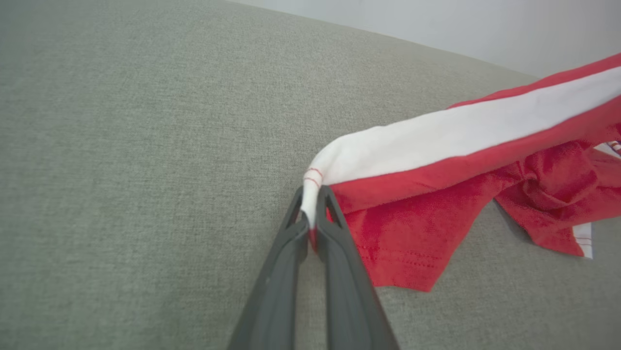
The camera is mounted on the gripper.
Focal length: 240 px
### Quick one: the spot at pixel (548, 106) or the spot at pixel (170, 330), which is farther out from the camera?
I'd go with the spot at pixel (548, 106).

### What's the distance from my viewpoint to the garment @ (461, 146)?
Somewhere near 11.9 centimeters.

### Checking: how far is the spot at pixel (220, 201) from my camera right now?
Around 12.2 centimeters.

